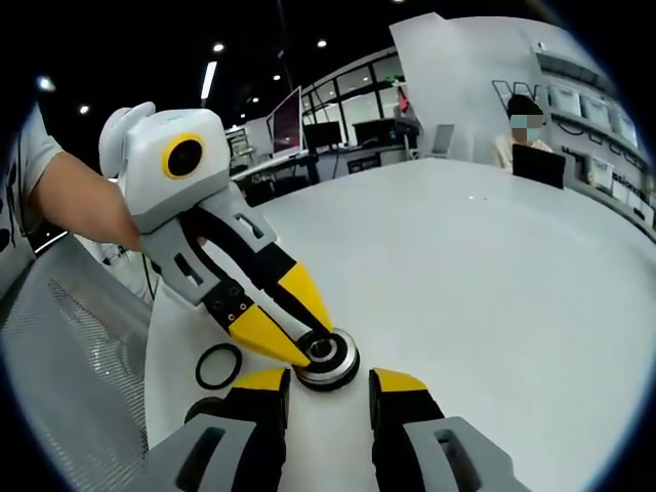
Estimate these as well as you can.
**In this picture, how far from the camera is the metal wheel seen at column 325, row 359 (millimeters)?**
118 millimeters

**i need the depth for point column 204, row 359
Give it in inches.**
5.9 inches

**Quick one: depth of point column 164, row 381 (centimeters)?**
12.8 centimeters

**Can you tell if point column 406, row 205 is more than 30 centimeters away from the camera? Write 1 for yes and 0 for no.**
1

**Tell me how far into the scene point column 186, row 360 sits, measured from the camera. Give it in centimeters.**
15.0 centimeters

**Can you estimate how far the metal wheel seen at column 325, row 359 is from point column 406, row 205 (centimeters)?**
32.8 centimeters

